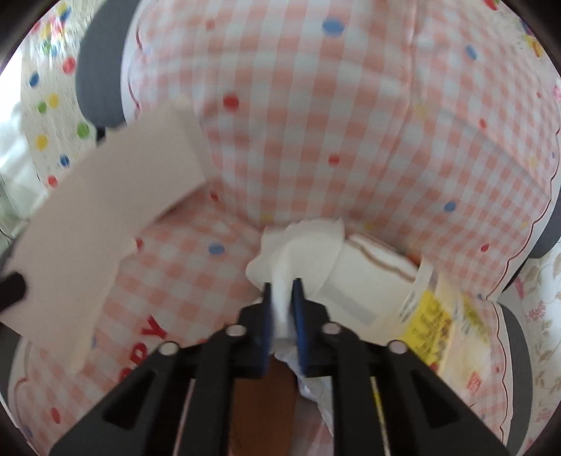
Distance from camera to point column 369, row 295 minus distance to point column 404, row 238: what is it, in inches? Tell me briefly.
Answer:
Just about -4.1 inches.
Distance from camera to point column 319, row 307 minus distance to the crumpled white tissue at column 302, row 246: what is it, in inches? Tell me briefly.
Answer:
Just about -1.9 inches.
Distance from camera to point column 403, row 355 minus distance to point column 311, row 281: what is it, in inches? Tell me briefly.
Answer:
Just about -2.8 inches.
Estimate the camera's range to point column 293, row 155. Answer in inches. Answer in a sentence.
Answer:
The camera is 7.1 inches from point column 293, row 155.
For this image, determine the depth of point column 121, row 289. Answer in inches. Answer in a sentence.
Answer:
I'd say 5.9 inches.
